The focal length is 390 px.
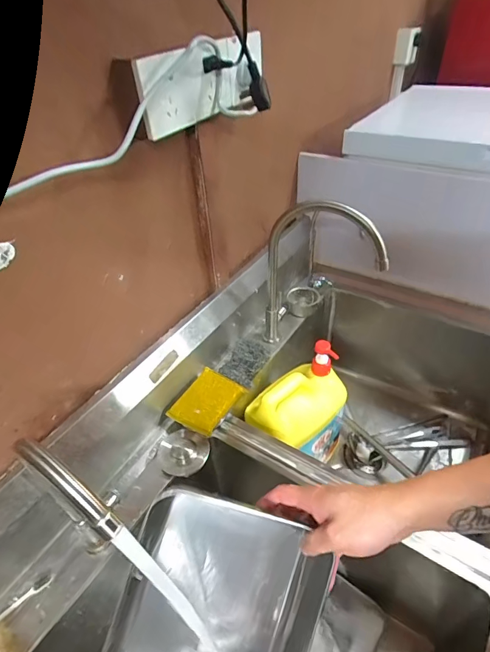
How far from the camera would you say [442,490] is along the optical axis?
0.36 m

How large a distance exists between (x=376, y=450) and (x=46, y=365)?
0.70 meters

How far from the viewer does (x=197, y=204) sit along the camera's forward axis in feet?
2.20

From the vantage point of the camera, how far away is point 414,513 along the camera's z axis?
0.36 meters

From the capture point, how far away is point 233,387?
0.72 metres

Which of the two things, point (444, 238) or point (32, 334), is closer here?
point (32, 334)

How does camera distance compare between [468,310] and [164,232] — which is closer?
[164,232]

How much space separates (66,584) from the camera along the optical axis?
0.53 metres

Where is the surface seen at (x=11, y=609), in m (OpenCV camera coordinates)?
(-0.292, 0.354, 0.492)

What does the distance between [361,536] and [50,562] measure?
1.422 ft

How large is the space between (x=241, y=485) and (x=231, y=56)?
2.234ft

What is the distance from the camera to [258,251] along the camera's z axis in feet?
2.88

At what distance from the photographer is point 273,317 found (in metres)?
0.82

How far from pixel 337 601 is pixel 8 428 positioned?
621mm

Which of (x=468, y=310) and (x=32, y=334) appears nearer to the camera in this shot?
(x=32, y=334)

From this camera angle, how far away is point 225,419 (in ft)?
2.28

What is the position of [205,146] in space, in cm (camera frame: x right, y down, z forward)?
(-6.2, -28.7, 62.8)

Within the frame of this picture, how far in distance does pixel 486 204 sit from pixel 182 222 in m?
0.60

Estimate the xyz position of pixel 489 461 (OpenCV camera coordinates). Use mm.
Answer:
(230, 127, 371)

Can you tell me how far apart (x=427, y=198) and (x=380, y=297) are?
0.23 metres

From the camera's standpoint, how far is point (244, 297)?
818 millimetres

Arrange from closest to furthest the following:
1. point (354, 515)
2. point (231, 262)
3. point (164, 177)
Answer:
point (354, 515), point (164, 177), point (231, 262)

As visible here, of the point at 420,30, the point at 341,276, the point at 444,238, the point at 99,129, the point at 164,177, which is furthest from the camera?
the point at 420,30
